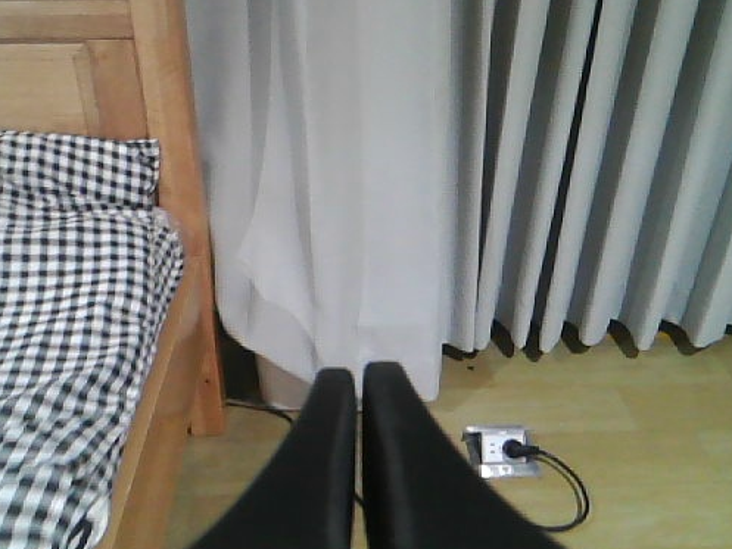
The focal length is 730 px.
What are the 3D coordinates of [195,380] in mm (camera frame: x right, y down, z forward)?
(-268, 167, 1159)

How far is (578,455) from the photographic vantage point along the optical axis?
1384 mm

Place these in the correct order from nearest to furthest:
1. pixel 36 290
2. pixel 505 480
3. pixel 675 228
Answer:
1. pixel 36 290
2. pixel 505 480
3. pixel 675 228

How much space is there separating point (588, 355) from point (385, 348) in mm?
538

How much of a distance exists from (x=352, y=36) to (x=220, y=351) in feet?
2.02

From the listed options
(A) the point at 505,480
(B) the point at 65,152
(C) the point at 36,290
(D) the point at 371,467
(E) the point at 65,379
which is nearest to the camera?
(D) the point at 371,467

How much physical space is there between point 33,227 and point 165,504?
15.38 inches

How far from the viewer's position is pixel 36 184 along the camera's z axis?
100.9 centimetres

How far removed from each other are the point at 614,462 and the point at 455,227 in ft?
1.70

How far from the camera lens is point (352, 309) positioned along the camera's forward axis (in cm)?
128.5

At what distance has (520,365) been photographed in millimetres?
1593

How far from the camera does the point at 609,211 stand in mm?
1427

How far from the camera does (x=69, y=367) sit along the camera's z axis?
756 mm

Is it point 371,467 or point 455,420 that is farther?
point 455,420

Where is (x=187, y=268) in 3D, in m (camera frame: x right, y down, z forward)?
(-0.275, -0.009, 1.128)

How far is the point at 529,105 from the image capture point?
1.28m

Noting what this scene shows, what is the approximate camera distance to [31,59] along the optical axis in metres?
1.00

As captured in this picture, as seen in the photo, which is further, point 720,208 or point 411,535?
point 720,208

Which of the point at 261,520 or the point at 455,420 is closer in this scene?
the point at 261,520

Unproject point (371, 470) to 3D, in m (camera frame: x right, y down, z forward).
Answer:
(0.001, 0.027, 0.103)

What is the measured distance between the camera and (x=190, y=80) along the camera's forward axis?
3.471 ft

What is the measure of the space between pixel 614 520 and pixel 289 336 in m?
0.63

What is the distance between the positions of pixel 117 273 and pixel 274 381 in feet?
1.84
